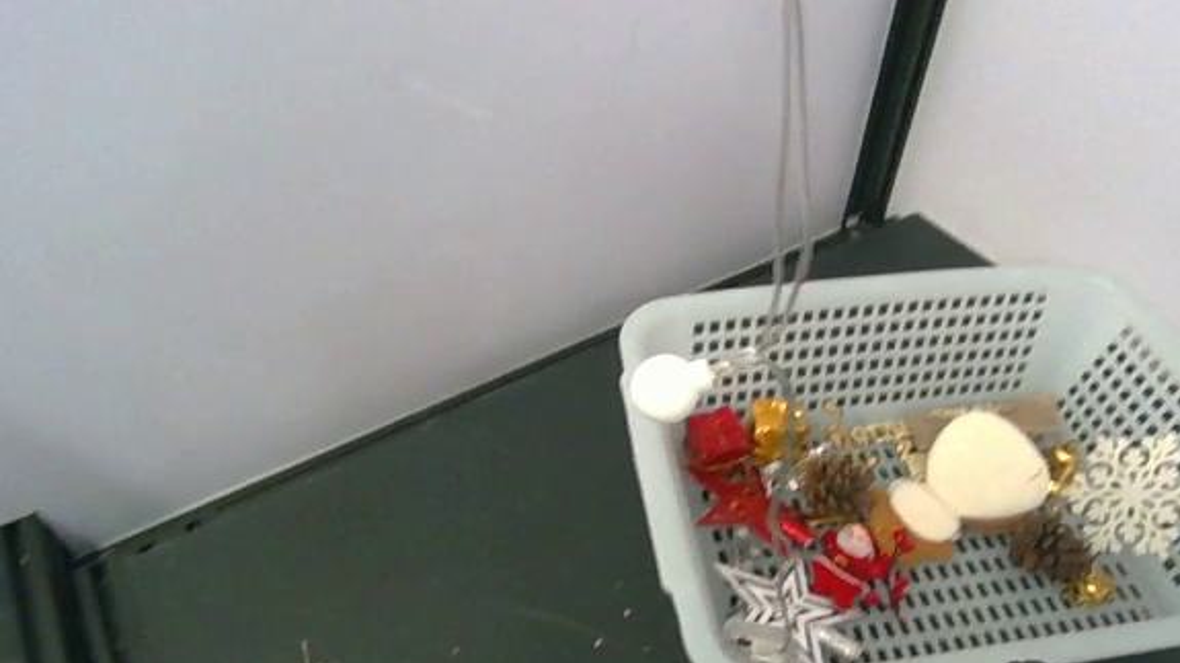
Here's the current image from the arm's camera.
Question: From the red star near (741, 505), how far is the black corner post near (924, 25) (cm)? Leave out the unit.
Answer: 43.7

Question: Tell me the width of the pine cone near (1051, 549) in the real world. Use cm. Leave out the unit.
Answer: 3.2

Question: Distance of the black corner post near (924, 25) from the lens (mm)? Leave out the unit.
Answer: 648

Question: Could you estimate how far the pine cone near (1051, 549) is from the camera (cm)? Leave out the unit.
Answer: 47.3

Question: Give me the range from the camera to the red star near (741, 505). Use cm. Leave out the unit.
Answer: 50.1

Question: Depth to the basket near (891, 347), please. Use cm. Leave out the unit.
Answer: 54.8

